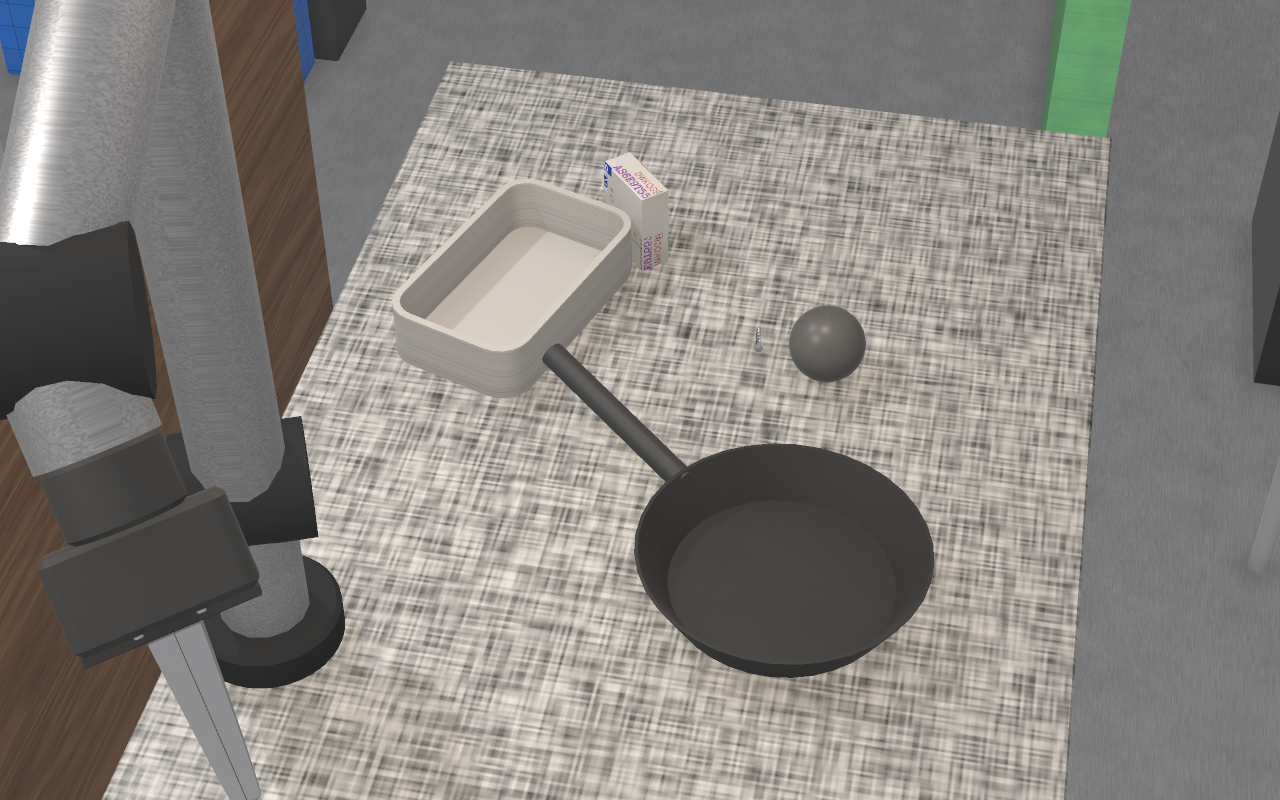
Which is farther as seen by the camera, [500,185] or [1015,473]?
[500,185]

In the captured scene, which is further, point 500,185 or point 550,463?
point 500,185

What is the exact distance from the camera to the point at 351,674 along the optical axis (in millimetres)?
1656

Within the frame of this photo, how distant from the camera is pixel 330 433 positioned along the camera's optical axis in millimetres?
1854

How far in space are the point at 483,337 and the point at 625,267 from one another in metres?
0.15

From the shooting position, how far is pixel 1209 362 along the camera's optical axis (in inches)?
119.55

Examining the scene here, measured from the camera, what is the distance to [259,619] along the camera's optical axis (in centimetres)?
162.4

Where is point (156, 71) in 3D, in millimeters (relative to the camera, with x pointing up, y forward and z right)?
(172, 1108, -253)

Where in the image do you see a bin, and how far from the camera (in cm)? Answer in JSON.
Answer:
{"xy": [512, 287], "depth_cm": 199.3}

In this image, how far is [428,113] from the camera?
2.20 m

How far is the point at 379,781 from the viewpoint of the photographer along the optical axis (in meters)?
1.58

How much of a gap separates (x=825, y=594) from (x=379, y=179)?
5.926 ft

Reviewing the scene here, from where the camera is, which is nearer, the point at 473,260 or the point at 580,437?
the point at 580,437

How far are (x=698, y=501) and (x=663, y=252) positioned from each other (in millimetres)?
335

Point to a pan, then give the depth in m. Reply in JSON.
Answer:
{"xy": [770, 546], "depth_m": 1.750}

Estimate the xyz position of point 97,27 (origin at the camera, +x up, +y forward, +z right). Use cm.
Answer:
(19.1, 108.3, -27.8)

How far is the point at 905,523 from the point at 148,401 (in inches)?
31.85

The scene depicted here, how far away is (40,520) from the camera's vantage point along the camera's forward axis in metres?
1.82

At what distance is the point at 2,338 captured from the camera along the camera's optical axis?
1.03 m
